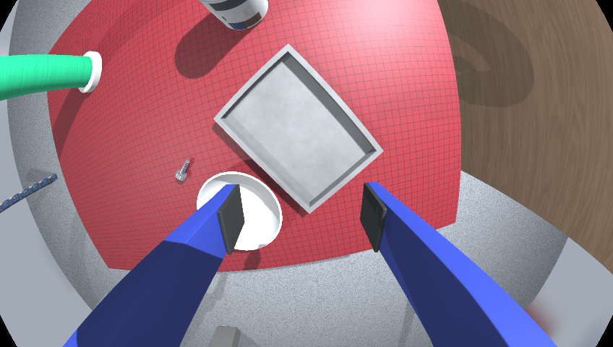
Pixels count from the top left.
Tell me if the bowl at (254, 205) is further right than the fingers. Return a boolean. False
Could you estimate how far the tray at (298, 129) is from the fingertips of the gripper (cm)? approx 19.9 cm
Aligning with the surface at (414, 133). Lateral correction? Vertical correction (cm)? It needs 18.1 cm right and 1.3 cm up.
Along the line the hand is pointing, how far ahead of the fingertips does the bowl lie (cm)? 19.6 cm more.
